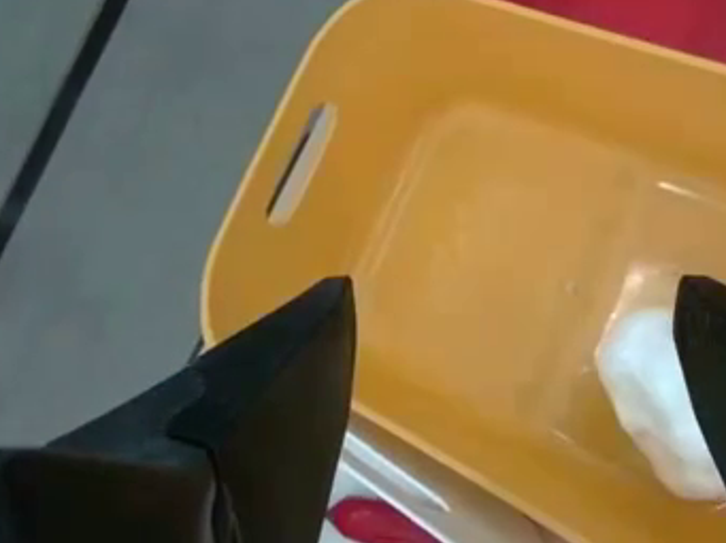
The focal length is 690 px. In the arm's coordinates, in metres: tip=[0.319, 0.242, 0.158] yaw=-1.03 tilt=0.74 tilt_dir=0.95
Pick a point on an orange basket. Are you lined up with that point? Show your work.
Orange basket: pixel (401, 207)
Going straight down, the gripper lands at: (615, 364)
Gap right in the picture ≈ -0.090 m
Gap up in the picture ≈ 0.070 m
Picture right, in the arm's axes = (cos(yaw), sin(yaw)) = (cos(-1.03), sin(-1.03)) = (0.515, -0.857)
Picture up, in the arm's axes = (-sin(yaw), cos(yaw)) = (0.857, 0.515)
Move = gap right · picture right + gap up · picture up = -0.090 · (0.515, -0.857) + 0.070 · (0.857, 0.515) = (0.014, 0.113) m
New position = tip + move = (0.319, 0.242) + (0.014, 0.113) = (0.333, 0.355) m
Length of the move = √(0.014² + 0.113²) = 0.114 m
Lined up (within 0.02 m)? 0.114 ≥ 0.02, so no
